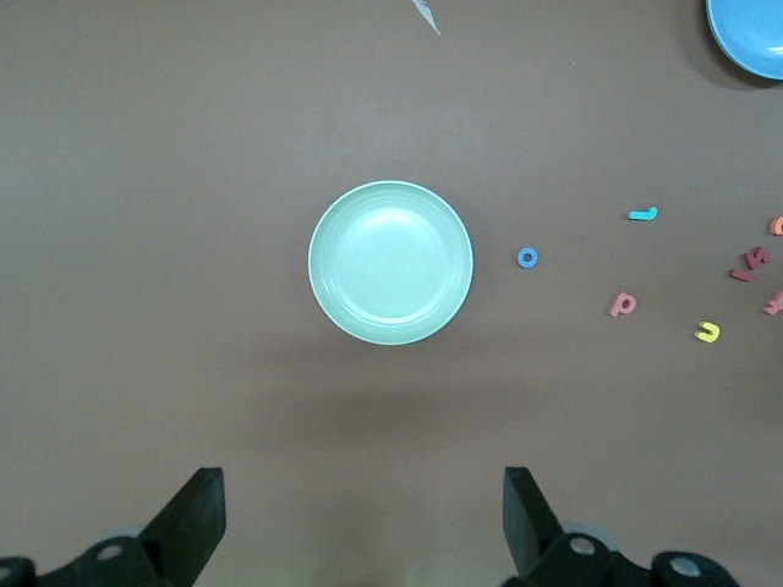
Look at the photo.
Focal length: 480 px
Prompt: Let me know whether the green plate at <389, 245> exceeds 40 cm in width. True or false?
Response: false

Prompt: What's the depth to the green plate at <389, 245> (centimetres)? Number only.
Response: 58.1

